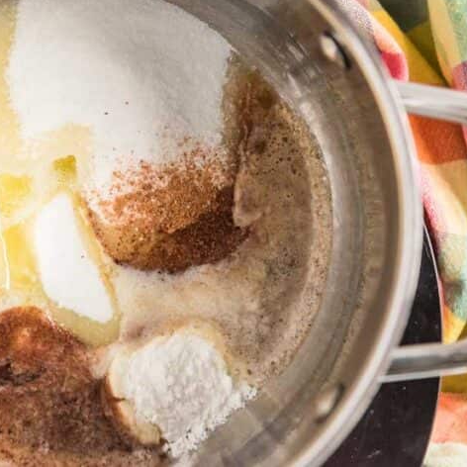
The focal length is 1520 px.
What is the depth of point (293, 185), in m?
0.592
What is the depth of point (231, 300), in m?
0.588
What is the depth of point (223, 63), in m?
0.596
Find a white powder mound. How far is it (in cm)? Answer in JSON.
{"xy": [116, 73], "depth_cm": 59.3}
